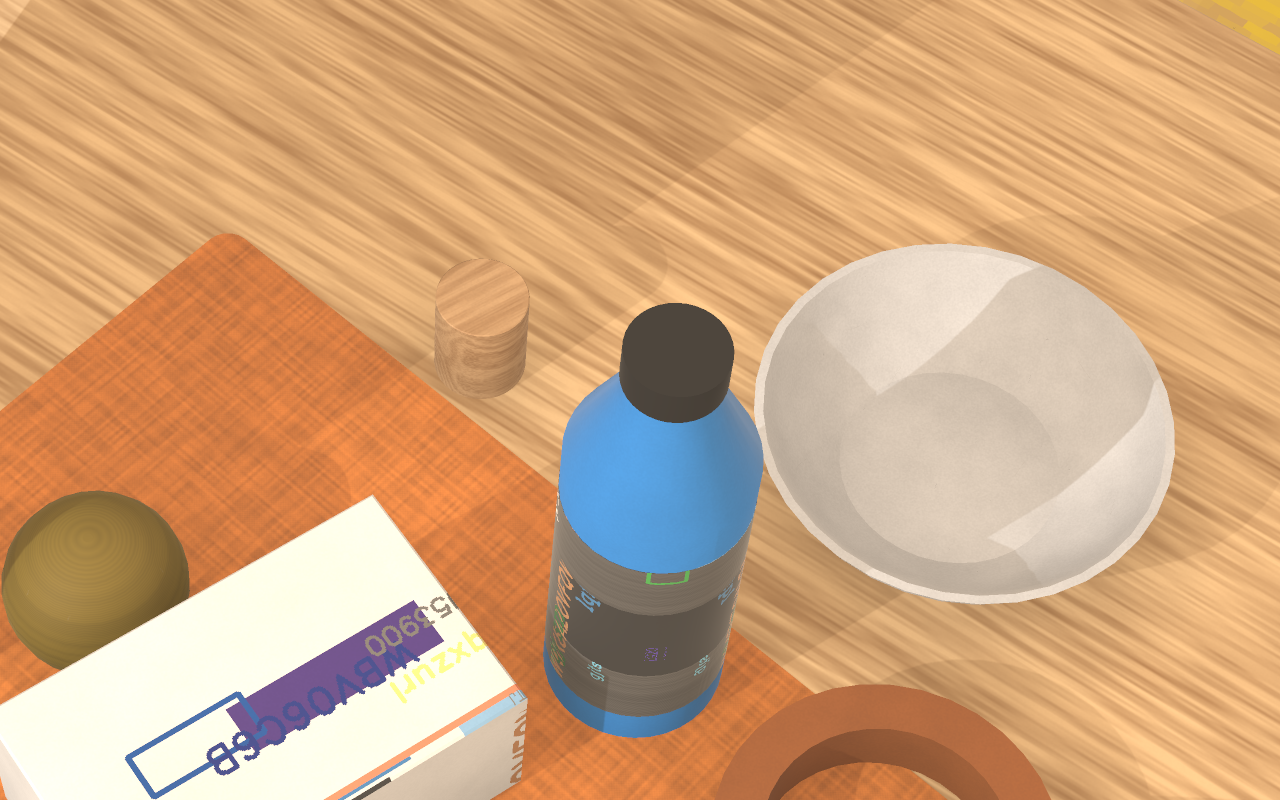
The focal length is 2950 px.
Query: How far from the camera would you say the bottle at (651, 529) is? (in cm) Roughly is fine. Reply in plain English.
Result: I'd estimate 81 cm.
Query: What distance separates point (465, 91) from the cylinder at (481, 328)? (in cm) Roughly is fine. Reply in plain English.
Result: It's about 13 cm.
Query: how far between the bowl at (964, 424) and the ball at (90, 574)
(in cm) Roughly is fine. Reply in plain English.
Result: Around 30 cm.
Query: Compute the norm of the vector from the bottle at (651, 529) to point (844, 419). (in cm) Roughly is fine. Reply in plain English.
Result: Around 18 cm.
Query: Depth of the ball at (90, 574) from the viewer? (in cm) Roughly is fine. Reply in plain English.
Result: Roughly 88 cm from the viewpoint.
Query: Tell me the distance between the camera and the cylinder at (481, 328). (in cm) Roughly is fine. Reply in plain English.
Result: I'd say 95 cm.
